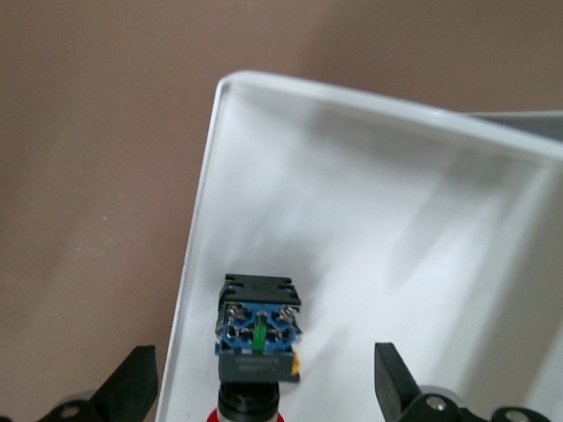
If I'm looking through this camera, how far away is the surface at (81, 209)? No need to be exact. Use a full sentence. The estimated depth of the surface at (81, 209) from the camera is 30 cm.
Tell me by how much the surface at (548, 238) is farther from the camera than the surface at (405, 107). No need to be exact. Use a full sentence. Behind the surface at (405, 107), at a greater camera distance, sits the surface at (548, 238), by 4 cm.
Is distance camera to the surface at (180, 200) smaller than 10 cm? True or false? False.
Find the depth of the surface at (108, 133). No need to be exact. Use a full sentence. The distance from the camera to the surface at (108, 133) comes out to 29 cm.
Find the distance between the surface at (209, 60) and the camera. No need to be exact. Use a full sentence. The distance between the lens and the surface at (209, 60) is 29 cm.
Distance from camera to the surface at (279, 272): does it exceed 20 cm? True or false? True.
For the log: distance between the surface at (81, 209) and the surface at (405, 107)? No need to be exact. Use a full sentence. The actual distance between the surface at (81, 209) and the surface at (405, 107) is close to 26 cm.
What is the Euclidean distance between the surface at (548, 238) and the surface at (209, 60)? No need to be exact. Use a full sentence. The distance from the surface at (548, 238) to the surface at (209, 60) is 26 cm.
